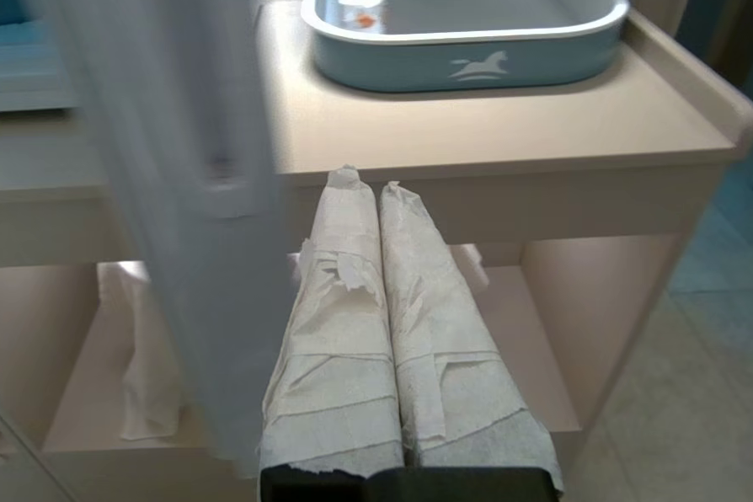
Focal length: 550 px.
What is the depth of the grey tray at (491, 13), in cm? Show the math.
True span ≈ 33.5 cm
Endpoints: (305, 23), (630, 7)
Span in pixels = √((630 − 305)² + (23 − 7)²) = 325 px
Depth = focal length × true span / span in pixels = 550 × 33.5 / 325 = 56.7 cm
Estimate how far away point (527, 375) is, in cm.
88.5
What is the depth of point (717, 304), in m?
1.450
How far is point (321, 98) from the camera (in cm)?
56.9
